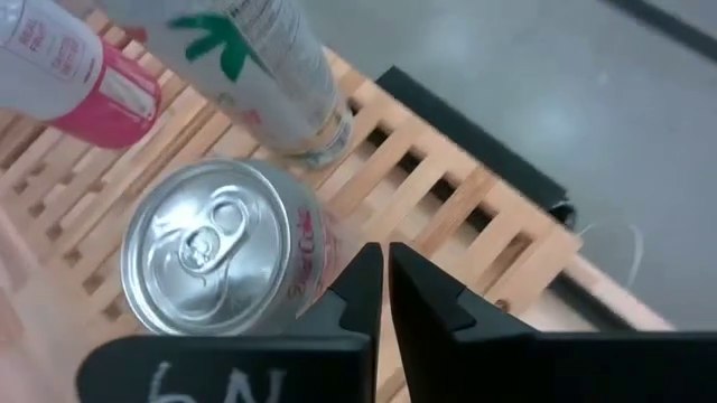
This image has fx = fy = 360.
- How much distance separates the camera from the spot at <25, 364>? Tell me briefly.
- Maybe 43.1 centimetres.
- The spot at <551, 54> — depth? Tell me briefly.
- Close to 125.3 centimetres.
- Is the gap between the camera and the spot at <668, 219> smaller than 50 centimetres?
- no
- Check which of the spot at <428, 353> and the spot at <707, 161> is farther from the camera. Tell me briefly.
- The spot at <707, 161>, I'd say.
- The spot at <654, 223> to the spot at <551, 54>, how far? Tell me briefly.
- My estimate is 63.9 centimetres.
